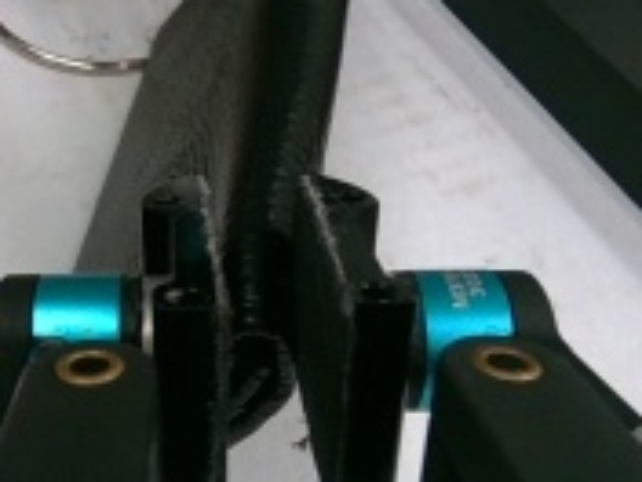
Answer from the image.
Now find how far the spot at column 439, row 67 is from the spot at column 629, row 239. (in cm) 9.3cm
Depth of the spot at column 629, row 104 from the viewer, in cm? 27.6cm
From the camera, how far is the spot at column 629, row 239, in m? 0.269m
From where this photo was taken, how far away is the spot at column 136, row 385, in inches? 2.7in
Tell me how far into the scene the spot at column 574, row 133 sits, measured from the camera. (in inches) 11.7in
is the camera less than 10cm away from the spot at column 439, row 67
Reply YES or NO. NO
